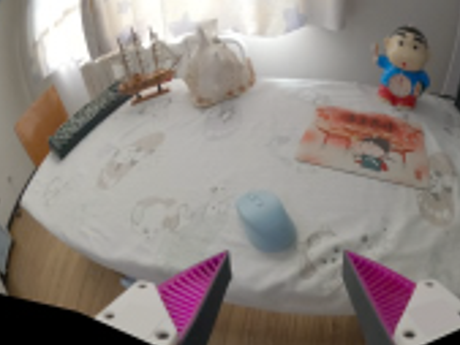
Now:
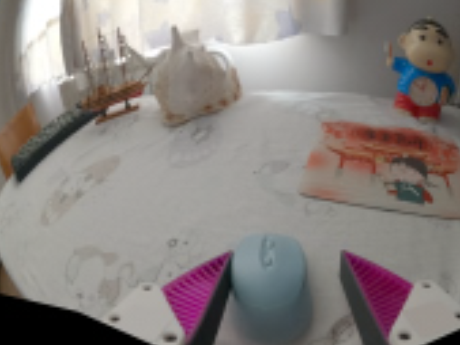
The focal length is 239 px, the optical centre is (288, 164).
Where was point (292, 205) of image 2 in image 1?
[290, 166]
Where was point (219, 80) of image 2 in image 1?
[238, 71]
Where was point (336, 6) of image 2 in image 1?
[335, 6]
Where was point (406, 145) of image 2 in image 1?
[378, 128]
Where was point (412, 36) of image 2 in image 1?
[393, 41]
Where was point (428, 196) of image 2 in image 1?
[385, 167]
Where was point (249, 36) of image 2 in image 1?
[261, 30]
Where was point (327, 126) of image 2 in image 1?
[320, 110]
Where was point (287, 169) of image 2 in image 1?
[288, 143]
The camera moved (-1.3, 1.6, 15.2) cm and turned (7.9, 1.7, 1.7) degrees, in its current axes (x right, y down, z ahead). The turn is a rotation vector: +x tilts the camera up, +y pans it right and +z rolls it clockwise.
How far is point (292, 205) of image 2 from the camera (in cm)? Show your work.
Match in image 1: (290, 166)
Lens distortion: small
Corrected for the turn = (290, 166) rotated by (-7.9, -1.7, -1.7) degrees = (283, 199)
Disparity in x = 283 - 292 = -9 px, too small to triangulate
Estimated depth: about 26.4 cm
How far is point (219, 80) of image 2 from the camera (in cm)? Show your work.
Match in image 1: (238, 71)
Lens distortion: too large to triangulate
Estimated depth: about 44.8 cm
